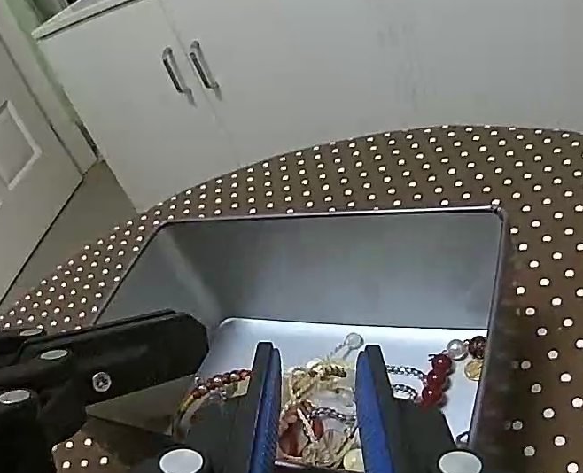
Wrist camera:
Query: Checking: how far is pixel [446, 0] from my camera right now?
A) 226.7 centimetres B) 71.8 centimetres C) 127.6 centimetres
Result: B
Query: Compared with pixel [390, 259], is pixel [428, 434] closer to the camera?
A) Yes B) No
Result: A
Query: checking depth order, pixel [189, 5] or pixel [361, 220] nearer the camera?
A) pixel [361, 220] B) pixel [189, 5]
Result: A
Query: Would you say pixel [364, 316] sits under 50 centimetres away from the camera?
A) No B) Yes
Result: B
